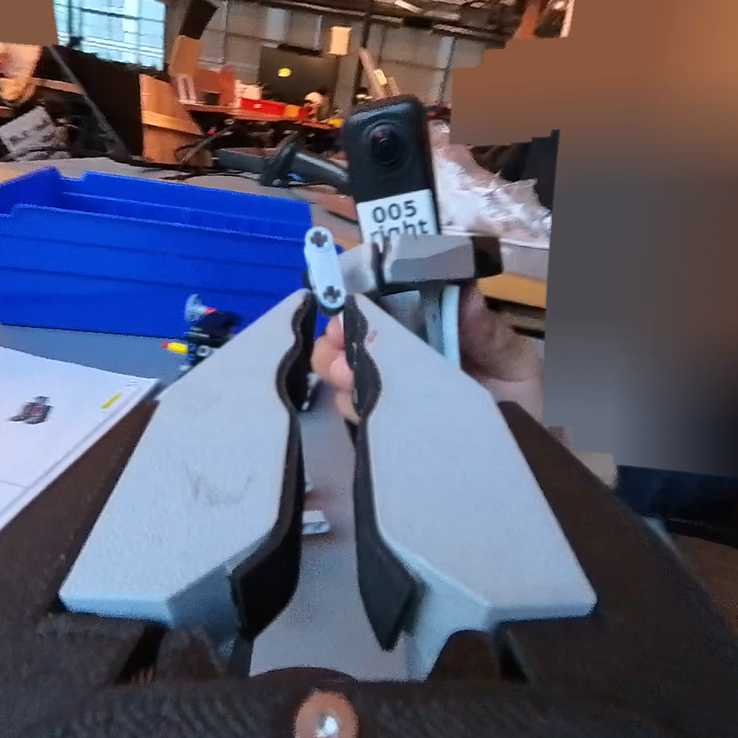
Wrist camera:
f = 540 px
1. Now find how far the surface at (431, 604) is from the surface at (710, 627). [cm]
That's roughly 3.1 cm.
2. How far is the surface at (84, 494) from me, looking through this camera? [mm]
It's roughly 75 mm from the lens.
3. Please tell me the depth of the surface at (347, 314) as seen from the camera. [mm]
Around 125 mm.
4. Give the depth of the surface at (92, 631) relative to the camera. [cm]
About 6.0 cm.
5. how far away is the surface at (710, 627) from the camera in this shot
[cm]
That's 6.6 cm.
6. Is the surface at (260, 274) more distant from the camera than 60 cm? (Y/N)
N
